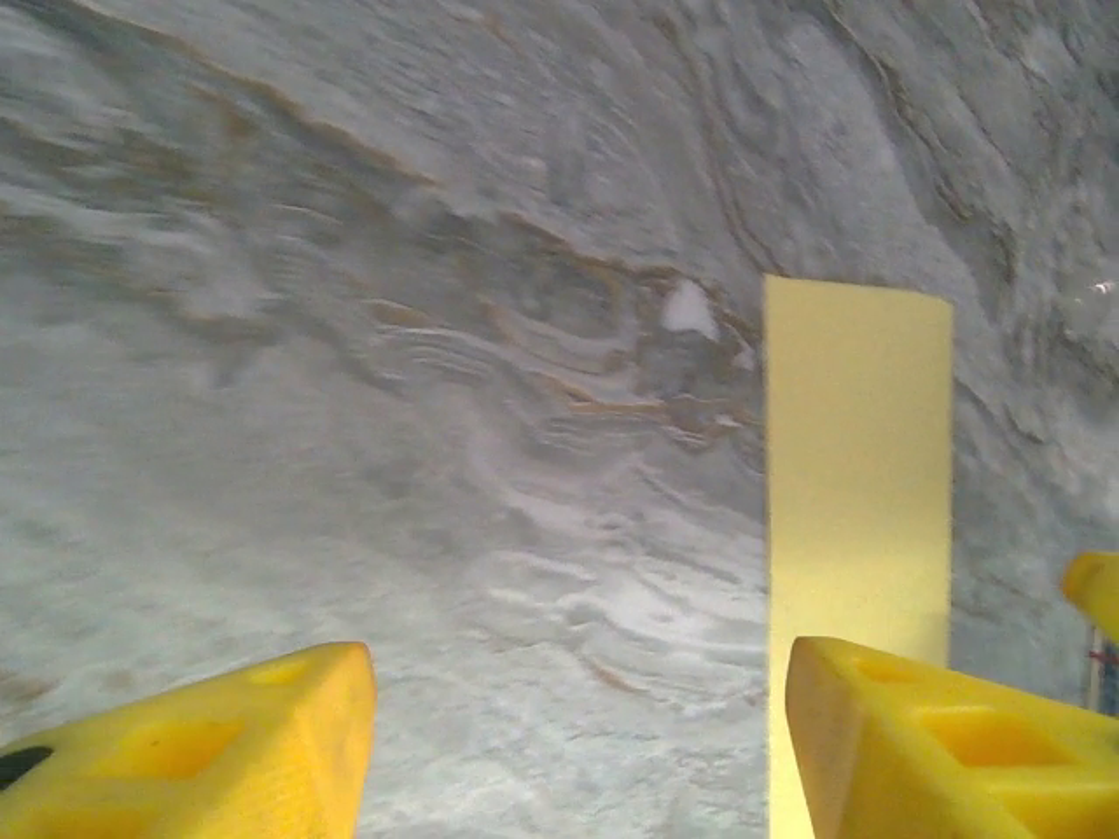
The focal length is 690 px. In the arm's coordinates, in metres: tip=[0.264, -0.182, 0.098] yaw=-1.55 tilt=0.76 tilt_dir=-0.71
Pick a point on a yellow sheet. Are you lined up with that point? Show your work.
Yellow sheet: pixel (857, 357)
Spot straight below the gripper: (390, 596)
Offset right in the picture ≈ 0.175 m
Offset up in the picture ≈ 0.073 m
Picture right, in the arm's axes = (cos(yaw), sin(yaw)) = (cos(-1.55), sin(-1.55)) = (0.021, -1.000)
Picture up, in the arm's axes = (-sin(yaw), cos(yaw)) = (1.000, 0.021)
Move = offset right × picture right + offset up × picture up = 0.175 × (0.021, -1.000) + 0.073 × (1.000, 0.021) = (0.077, -0.173) m
New position = tip + move = (0.264, -0.182) + (0.077, -0.173) = (0.341, -0.355) m
Distance to move = √(0.077² + (-0.173)²) = 0.189 m
Lined up (within 0.02 m)? 0.189 ≥ 0.02, so no
